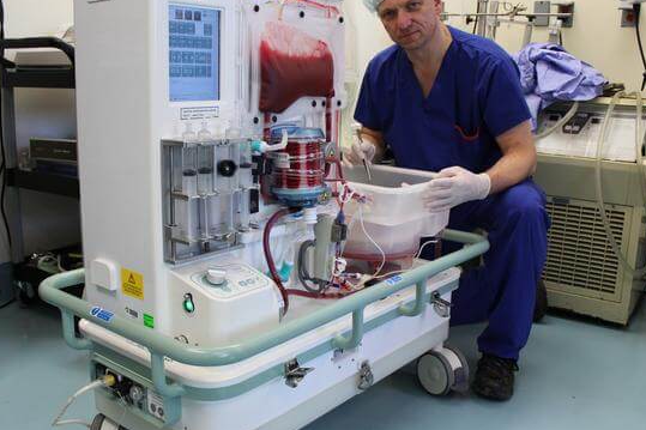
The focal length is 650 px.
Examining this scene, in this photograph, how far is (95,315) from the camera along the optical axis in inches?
47.3

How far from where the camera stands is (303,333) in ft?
4.01

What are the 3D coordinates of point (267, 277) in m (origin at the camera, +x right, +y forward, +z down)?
(-0.12, 1.35, 0.13)

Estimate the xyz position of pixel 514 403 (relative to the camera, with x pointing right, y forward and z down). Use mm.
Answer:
(536, 1828, 526)

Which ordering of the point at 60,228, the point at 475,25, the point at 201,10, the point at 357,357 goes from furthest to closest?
the point at 475,25 > the point at 60,228 > the point at 357,357 > the point at 201,10

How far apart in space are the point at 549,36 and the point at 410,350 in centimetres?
187

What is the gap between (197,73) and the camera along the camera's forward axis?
3.89 ft

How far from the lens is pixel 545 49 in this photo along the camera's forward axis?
8.18ft

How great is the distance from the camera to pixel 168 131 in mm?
1145

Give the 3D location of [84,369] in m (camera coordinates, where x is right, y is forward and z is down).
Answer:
(-0.71, 1.91, 0.46)

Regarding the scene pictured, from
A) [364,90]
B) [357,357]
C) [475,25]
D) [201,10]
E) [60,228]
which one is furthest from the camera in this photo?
[475,25]

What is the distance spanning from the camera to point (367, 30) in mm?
3675

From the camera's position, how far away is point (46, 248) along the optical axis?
2.49 m

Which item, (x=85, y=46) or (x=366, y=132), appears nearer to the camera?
(x=85, y=46)

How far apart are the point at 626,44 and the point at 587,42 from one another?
16cm

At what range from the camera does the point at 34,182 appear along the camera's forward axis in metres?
2.19

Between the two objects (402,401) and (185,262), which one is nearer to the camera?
(185,262)

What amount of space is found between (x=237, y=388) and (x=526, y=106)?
49.7 inches

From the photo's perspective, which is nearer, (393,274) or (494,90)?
(393,274)

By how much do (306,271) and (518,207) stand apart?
2.14 feet

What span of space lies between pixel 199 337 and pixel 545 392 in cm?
117

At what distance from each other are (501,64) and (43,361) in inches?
64.0

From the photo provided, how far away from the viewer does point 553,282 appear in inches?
96.3
